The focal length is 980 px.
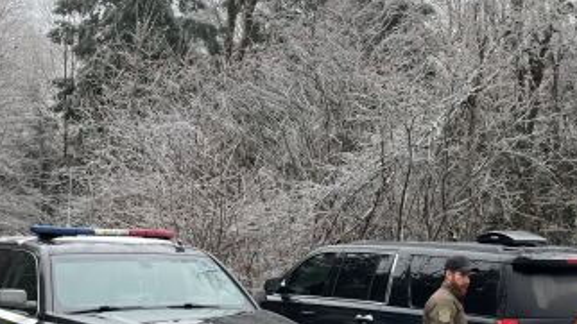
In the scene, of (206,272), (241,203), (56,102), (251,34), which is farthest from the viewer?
(56,102)

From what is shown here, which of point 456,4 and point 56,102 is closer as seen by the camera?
point 456,4

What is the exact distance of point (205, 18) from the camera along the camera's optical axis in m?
35.0

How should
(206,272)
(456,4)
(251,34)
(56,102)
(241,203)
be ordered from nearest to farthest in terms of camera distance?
1. (206,272)
2. (241,203)
3. (456,4)
4. (251,34)
5. (56,102)

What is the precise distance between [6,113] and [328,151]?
44.4ft

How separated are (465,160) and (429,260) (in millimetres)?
9815

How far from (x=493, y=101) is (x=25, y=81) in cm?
2020

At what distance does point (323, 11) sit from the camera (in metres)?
22.9

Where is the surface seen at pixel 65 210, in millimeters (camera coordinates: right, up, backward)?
(-5110, -1148, -23827)

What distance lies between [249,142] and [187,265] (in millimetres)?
11693

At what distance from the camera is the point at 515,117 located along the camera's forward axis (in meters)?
18.5

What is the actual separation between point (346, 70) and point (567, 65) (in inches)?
171

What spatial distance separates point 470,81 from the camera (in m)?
17.0

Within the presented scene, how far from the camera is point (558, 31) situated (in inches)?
733

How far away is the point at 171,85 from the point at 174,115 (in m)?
1.90

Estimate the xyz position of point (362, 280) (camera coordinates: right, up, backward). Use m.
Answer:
(0.68, -1.08, -8.92)

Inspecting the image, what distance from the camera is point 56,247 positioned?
307 inches

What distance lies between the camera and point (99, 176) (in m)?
21.5

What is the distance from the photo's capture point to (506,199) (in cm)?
1848

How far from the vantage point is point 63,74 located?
38020 mm

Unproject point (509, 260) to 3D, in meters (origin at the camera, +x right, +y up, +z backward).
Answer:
(1.70, -0.76, -7.39)

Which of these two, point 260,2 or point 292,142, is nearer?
point 292,142

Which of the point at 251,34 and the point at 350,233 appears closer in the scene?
the point at 350,233
